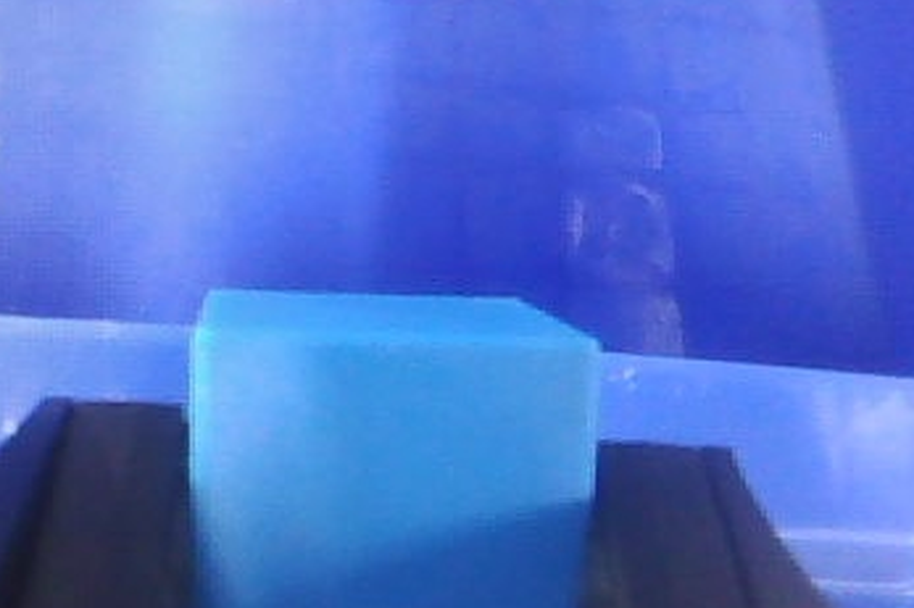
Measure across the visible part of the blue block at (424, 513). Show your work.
Real span: about 3.1 cm
Endpoints: (199, 510), (586, 516)
Span in pixels = sqrt((586 - 199)^2 + (516 - 510)^2) = 387 px
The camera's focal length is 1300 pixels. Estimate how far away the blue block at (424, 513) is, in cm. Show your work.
Depth = focal length * real span / span in pixels = 1300 * 3.1 / 387 = 10.4 cm
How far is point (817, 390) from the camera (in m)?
0.166
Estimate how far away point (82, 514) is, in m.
0.098
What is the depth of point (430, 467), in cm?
10.2
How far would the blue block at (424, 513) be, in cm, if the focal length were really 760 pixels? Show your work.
Depth = focal length * real span / span in pixels = 760 * 3.1 / 387 = 6.1 cm
